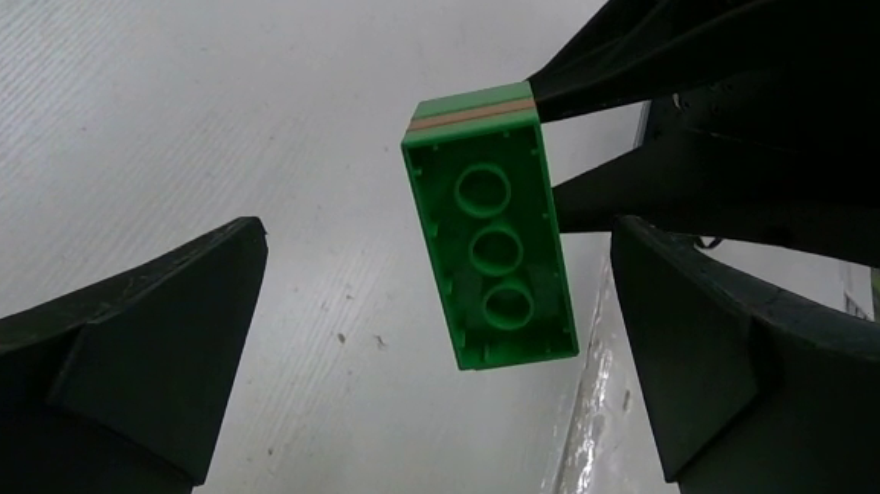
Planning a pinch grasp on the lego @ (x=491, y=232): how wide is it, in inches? I'd say 1.2 in.
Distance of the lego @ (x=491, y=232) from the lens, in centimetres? 14.0 cm from the camera.
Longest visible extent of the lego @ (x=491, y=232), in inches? That's around 2.7 in.
